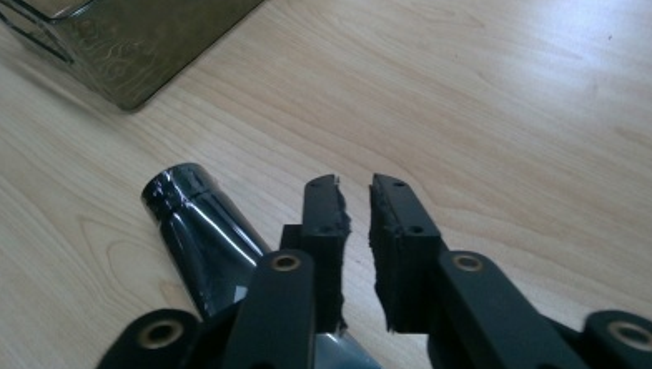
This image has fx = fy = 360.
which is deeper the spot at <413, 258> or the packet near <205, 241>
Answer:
The packet near <205, 241> is further.
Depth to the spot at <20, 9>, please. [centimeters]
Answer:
Its depth is about 21.7 cm.
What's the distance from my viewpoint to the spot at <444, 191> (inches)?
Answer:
The camera is 8.4 in from the spot at <444, 191>.
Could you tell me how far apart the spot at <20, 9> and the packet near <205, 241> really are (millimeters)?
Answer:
It comes to 190 mm.
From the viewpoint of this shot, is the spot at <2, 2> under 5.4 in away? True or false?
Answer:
False
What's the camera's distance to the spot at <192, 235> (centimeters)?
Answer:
Approximately 17.5 cm.
